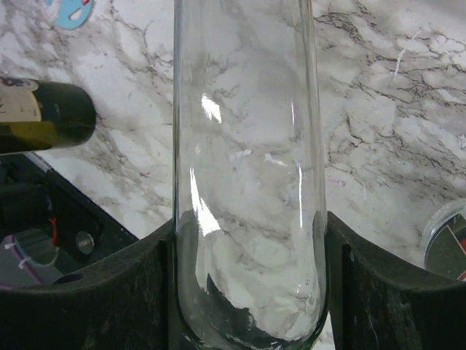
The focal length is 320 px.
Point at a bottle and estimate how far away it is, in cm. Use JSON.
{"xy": [22, 114], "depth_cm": 28.8}
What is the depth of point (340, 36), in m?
0.262
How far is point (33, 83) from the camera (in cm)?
31.1
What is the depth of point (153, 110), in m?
0.336
